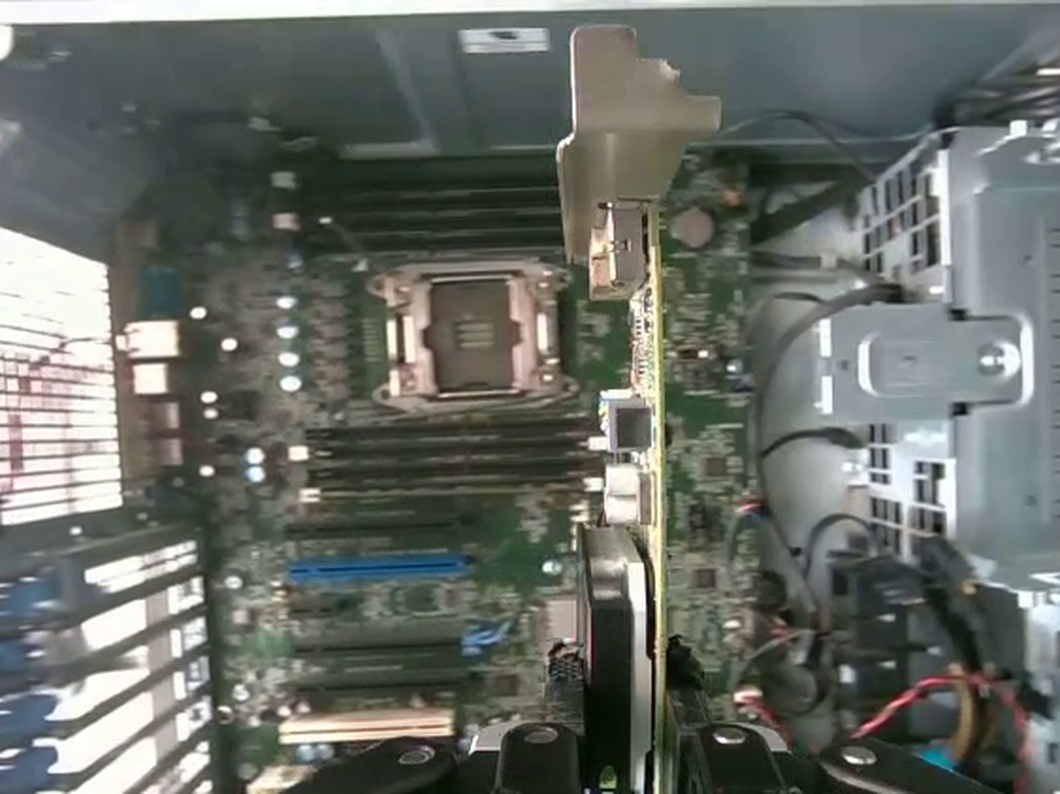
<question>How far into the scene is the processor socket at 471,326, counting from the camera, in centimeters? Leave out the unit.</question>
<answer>37.8</answer>
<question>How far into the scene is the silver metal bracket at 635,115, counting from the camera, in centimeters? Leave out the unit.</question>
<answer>12.8</answer>
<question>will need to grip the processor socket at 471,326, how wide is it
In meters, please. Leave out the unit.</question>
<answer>0.086</answer>
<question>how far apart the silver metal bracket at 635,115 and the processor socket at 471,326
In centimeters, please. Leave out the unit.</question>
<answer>25.9</answer>
